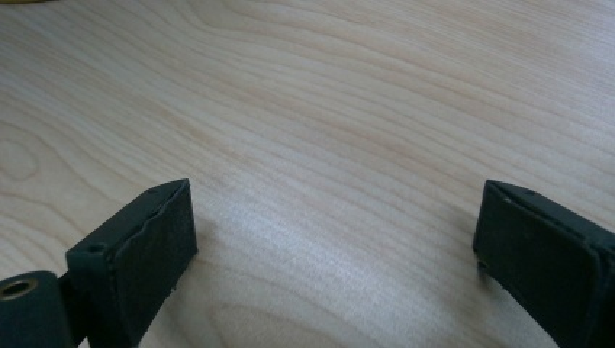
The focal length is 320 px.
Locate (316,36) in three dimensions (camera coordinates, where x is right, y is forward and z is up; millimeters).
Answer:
(5, 143, 62)

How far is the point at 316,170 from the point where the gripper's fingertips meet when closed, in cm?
0.9

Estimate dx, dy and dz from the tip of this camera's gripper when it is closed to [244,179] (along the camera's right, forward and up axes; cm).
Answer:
(-3.1, 0.0, 0.5)

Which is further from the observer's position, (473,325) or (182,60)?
(182,60)

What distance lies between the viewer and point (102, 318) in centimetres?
5.8

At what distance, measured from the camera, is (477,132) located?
12.0 centimetres

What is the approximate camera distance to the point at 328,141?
119mm

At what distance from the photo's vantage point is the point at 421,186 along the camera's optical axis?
110 millimetres

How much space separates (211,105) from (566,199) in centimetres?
13.4

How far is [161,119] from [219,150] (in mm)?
28

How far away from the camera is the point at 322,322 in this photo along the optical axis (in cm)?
9.2

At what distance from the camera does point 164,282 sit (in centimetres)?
7.3

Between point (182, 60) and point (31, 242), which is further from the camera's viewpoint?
point (182, 60)

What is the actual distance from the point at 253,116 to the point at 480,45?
0.106m

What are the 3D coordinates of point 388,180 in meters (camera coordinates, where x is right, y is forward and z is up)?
(0.029, 0.111, -0.002)

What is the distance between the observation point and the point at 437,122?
0.401ft

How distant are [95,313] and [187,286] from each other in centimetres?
4.0

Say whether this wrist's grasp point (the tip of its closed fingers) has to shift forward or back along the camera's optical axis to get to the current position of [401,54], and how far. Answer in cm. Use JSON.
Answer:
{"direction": "forward", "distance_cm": 2.6}

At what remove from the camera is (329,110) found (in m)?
0.125

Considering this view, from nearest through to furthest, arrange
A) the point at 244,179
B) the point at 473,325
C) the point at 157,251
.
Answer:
the point at 157,251
the point at 473,325
the point at 244,179

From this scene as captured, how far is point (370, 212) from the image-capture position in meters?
0.106

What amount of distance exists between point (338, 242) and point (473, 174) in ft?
0.180

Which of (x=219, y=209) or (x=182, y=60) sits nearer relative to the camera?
(x=219, y=209)

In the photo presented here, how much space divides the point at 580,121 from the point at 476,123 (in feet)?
0.134

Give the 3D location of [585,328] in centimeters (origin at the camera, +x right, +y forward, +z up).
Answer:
(5.1, 5.8, -2.8)

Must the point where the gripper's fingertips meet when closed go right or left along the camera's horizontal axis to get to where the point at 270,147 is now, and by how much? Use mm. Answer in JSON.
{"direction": "left", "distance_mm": 22}

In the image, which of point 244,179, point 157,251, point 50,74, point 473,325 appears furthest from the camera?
point 50,74
